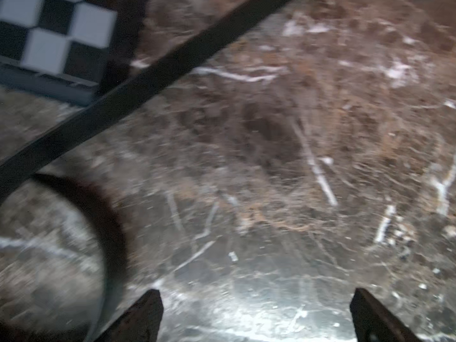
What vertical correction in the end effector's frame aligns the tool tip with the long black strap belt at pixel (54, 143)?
3.3 centimeters up

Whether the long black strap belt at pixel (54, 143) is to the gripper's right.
no

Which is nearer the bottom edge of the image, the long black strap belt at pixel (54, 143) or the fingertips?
the fingertips

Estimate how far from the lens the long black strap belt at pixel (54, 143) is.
17.6 centimeters

